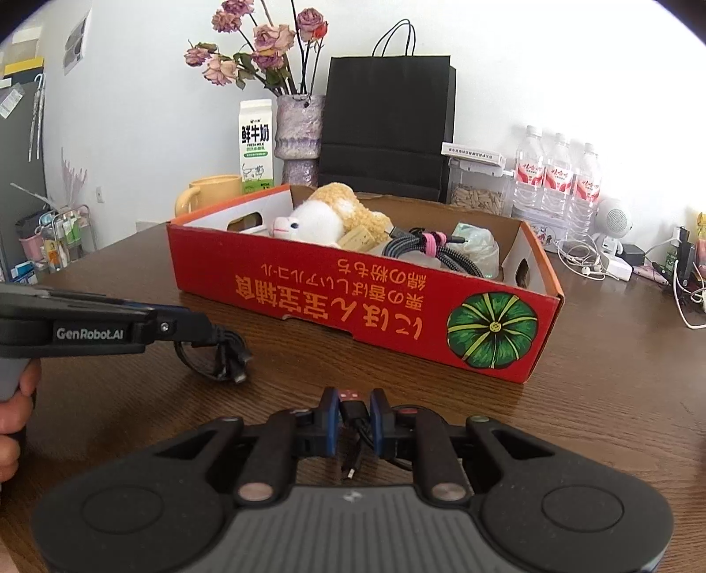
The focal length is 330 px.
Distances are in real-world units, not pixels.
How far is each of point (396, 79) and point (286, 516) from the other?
661 mm

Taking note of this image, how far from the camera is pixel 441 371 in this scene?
0.220 m

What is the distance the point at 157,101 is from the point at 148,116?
0.078 meters

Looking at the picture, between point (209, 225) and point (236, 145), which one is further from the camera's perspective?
point (236, 145)

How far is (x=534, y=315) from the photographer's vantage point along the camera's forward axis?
18.0cm

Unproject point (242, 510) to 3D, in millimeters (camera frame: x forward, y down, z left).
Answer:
(49, 34, 20)

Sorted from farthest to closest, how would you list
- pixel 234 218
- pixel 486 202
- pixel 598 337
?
pixel 486 202 > pixel 234 218 > pixel 598 337

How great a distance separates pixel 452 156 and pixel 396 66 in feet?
0.738

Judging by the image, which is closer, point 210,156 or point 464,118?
point 464,118

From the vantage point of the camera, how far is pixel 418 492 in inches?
2.18

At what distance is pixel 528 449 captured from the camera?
0.070m

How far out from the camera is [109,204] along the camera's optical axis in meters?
1.187

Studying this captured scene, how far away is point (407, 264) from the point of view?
19.6 centimetres

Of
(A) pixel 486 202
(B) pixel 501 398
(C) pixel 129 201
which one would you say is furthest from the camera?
(C) pixel 129 201

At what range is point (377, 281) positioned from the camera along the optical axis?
210 millimetres

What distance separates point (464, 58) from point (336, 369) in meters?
0.680

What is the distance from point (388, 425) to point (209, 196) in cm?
50.2

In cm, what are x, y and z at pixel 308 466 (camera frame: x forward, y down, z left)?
(15.1, 7.4, 2.3)

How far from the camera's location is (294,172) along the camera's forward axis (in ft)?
2.183

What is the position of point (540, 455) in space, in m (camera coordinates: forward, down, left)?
(0.067, 0.034, -0.046)

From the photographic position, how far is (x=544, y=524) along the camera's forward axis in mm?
41

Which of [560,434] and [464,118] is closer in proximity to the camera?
[560,434]

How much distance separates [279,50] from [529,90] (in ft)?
1.647
